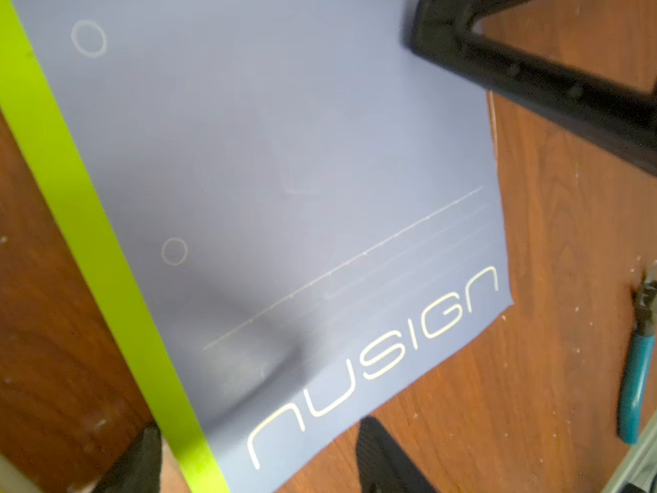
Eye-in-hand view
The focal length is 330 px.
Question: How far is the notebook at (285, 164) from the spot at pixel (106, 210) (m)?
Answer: Around 0.050 m.

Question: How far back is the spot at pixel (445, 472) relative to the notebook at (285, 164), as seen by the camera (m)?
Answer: That's about 0.080 m.

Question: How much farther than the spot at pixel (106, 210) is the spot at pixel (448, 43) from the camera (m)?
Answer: Depth difference is 0.033 m.

